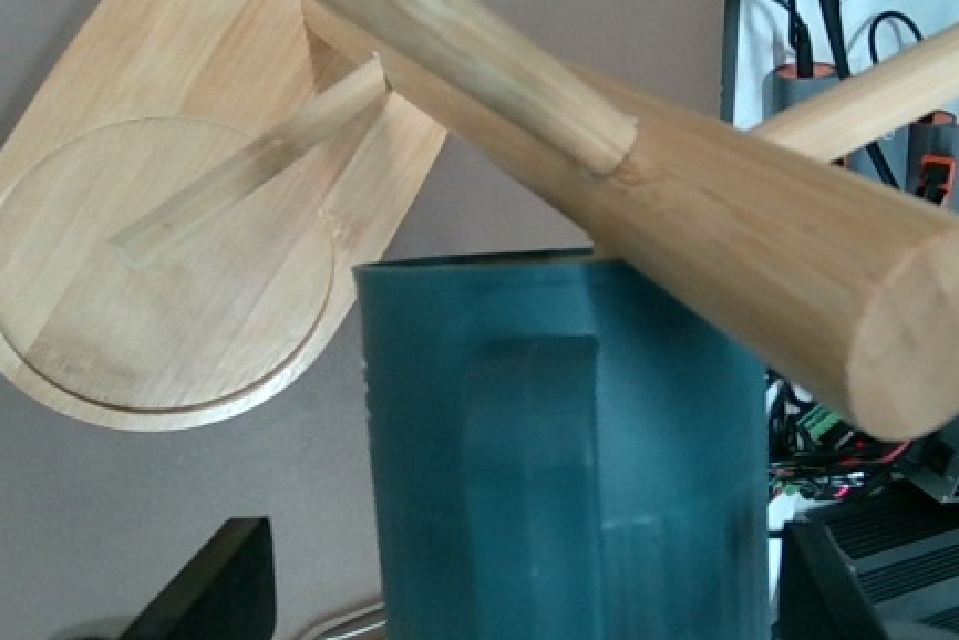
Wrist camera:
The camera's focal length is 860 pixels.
The gripper's vertical error to the cup near column 596, row 548, expressed in its own frame, is 2.1 centimetres up.
Centering the tool tip on the cup near column 596, row 548 calls for a sideways translation of 1.3 centimetres to the right.
